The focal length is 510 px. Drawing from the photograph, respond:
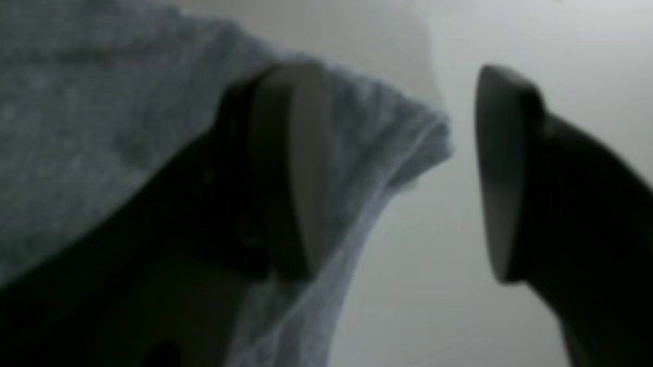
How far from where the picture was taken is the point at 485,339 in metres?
0.24

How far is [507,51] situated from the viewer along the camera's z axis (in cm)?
22.3

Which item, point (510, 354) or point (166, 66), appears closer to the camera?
point (166, 66)

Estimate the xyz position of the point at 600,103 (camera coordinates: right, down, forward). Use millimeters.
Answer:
(137, -39, 233)

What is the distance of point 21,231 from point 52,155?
0.03m

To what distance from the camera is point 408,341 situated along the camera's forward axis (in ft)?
0.77

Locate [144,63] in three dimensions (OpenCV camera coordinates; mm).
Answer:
(-60, -41, 178)

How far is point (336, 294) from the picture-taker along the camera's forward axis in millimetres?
219

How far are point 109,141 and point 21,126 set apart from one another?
0.03m

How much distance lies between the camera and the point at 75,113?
17.7 centimetres

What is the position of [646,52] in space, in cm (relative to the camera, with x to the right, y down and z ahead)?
(16.4, -6.7, 23.4)

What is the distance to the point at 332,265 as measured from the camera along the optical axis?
20.6 centimetres

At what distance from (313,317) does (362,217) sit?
0.04 meters

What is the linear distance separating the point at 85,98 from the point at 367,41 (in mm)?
108

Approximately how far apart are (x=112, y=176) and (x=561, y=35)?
20.0 cm

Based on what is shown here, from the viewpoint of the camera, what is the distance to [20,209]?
0.17 m

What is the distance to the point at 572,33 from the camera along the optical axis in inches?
8.91

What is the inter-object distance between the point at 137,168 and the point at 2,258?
0.05m

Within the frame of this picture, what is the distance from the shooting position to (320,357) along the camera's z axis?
218 millimetres
